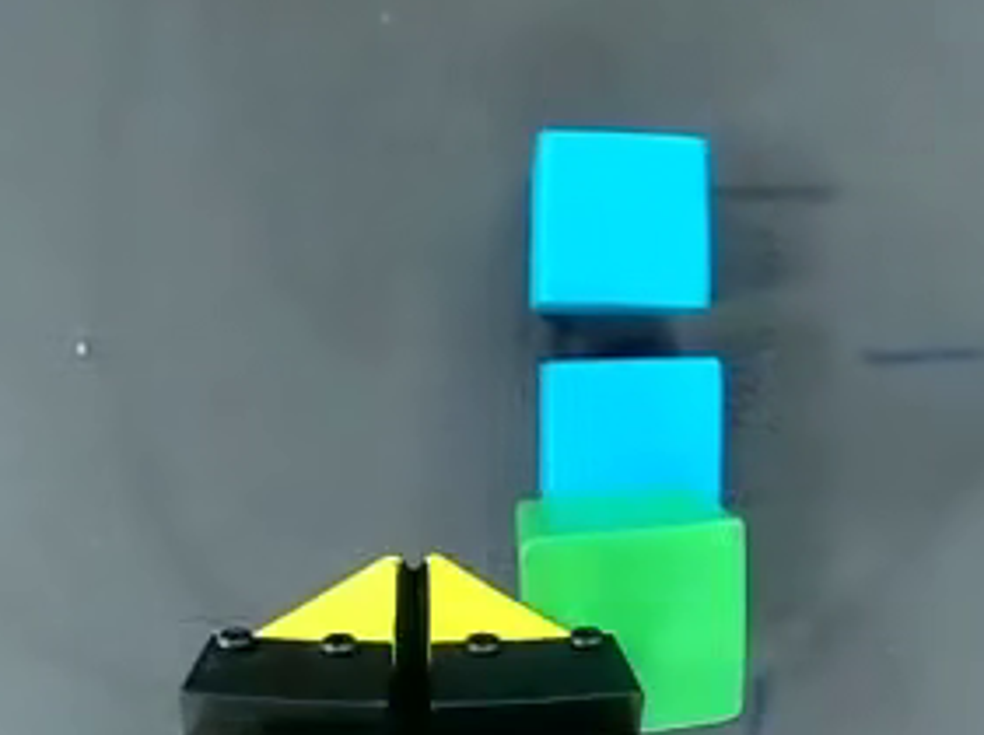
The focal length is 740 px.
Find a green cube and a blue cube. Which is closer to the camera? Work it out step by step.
Green cube: at (646, 568), depth: about 8.8 cm
Blue cube: at (621, 197), depth: about 12.3 cm
Compare the depths: 8.8 < 12.3
Answer: green cube
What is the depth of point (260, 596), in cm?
15.0
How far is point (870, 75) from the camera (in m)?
0.149
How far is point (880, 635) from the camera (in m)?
0.136
